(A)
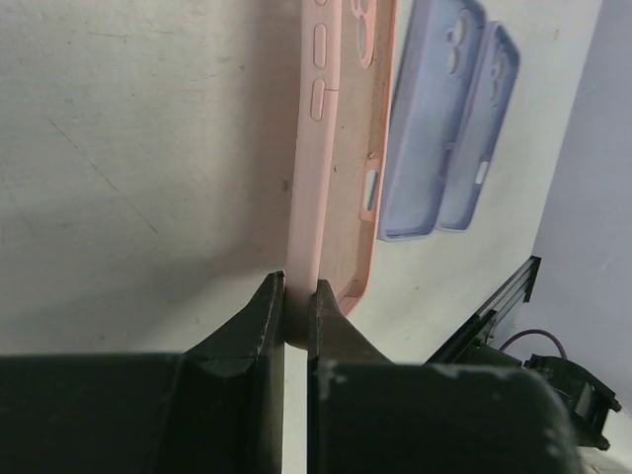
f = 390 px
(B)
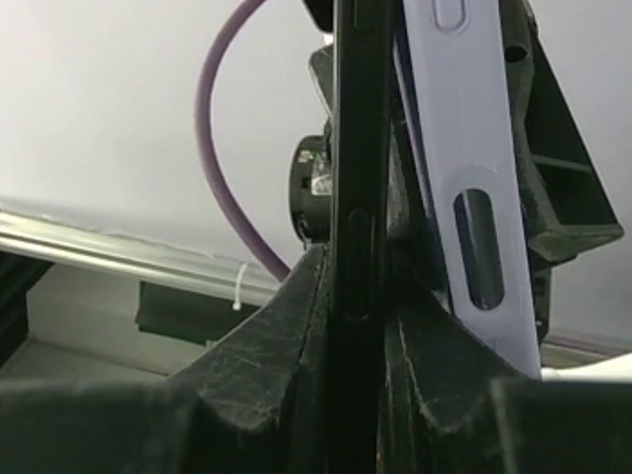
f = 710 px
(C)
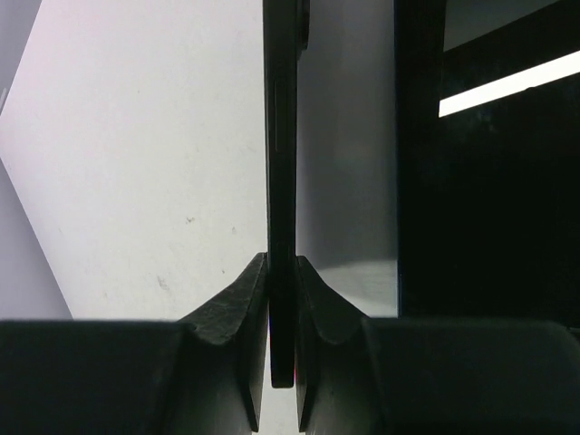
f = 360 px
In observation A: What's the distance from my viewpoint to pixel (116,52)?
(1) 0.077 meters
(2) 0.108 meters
(2) 0.108 meters
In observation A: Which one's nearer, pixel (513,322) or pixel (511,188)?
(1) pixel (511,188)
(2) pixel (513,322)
(1) pixel (511,188)
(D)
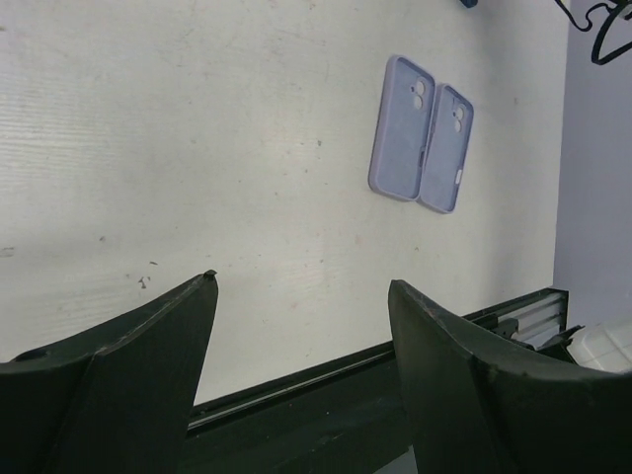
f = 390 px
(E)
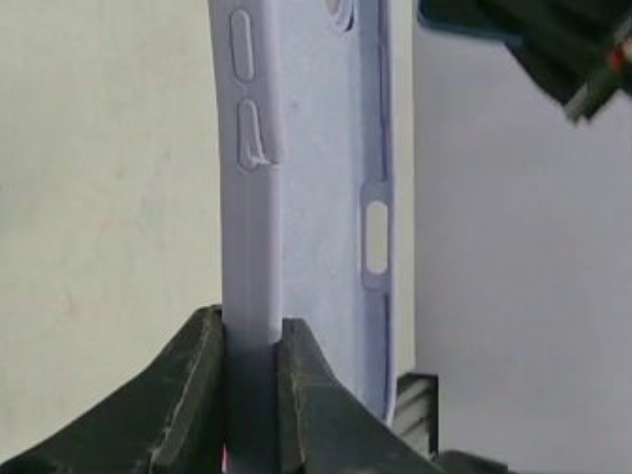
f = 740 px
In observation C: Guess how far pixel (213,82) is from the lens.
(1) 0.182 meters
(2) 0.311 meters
(1) 0.182 meters
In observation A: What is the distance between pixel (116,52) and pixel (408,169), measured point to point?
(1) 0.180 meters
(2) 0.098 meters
(1) 0.180 meters
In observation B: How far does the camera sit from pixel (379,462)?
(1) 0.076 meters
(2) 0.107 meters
(2) 0.107 meters
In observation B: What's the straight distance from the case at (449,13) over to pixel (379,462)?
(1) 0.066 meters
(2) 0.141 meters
(1) 0.066 meters
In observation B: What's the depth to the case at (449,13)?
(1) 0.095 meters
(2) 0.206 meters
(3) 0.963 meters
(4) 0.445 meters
(1) 0.095 meters
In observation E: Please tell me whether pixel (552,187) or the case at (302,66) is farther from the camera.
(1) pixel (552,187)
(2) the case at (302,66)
(1) pixel (552,187)
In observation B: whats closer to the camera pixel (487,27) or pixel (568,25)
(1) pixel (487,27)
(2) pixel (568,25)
(1) pixel (487,27)
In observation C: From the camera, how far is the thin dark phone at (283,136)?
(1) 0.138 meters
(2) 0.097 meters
(2) 0.097 meters
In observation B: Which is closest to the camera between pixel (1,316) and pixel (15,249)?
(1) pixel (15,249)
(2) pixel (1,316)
(1) pixel (15,249)
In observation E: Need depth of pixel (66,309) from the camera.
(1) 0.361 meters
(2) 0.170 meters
(1) 0.361 meters
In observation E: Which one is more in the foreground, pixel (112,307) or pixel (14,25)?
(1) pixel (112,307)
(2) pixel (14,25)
(2) pixel (14,25)
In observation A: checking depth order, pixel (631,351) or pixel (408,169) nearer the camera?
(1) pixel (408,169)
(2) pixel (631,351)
(1) pixel (408,169)
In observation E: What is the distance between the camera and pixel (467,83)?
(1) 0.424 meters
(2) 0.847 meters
(2) 0.847 meters
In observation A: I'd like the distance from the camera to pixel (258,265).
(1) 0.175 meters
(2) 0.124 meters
(1) 0.175 meters
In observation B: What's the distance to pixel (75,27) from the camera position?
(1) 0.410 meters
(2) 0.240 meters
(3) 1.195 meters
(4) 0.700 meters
(4) 0.700 meters
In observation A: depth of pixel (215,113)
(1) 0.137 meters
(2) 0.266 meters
(1) 0.137 meters
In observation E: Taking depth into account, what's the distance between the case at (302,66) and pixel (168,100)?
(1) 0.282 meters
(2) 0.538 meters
(1) 0.282 meters
